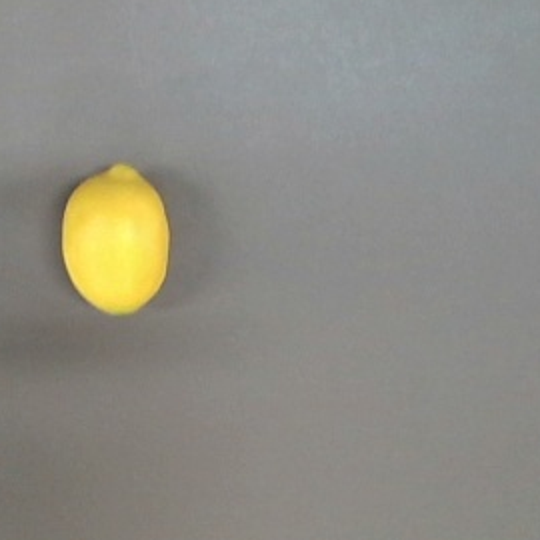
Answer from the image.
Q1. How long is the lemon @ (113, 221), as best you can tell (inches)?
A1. 3.6 in

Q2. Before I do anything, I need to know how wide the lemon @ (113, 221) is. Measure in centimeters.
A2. 6.3 cm

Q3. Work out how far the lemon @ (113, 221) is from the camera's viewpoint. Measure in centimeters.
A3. 45.5 cm

